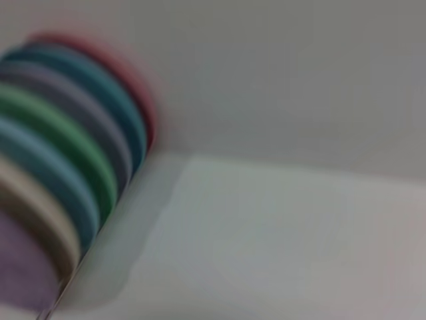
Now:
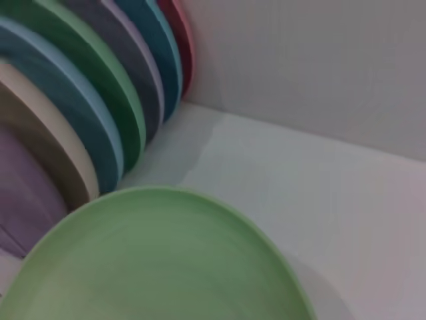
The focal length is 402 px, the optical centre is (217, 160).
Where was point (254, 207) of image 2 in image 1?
[218, 244]
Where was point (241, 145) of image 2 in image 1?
[202, 188]
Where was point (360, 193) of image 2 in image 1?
[309, 218]
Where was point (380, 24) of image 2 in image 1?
[294, 75]
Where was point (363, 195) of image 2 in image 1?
[313, 220]
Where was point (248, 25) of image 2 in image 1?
[188, 87]
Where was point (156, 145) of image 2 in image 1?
[126, 198]
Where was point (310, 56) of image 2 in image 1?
[244, 106]
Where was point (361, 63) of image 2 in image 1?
[286, 108]
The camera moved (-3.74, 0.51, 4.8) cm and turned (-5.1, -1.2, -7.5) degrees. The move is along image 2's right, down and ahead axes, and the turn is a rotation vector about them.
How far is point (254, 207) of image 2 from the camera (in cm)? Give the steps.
Same point in image 1: (218, 244)
Lens distortion: small
Without the rotation = (218, 244) rotated by (5.1, 1.2, 7.5) degrees = (218, 207)
Parallax in x = 218 − 254 = -36 px
Pixels from centre = 218 − 217 = 1 px
Depth = (focal length × move right − pixels from centre × move ahead) / parallax = (402 × (-3.74) − 1 × 4.8) / (-36) = (-1503.48 − 4.8) / (-36) = -1508.28 / (-36) = 41.9 cm
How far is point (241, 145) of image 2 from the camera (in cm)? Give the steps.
Same point in image 1: (202, 188)
Lens distortion: small
Without the rotation = (202, 188) rotated by (5.1, 1.2, 7.5) degrees = (209, 151)
Parallax in x = 209 − 241 = -32 px
Pixels from centre = 209 − 217 = -8 px
Depth = (focal length × move right − pixels from centre × move ahead) / parallax = (402 × (-3.74) − (-8) × 4.8) / (-32) = (-1503.48 − (-38.4)) / (-32) = -1465.08 / (-32) = 45.8 cm
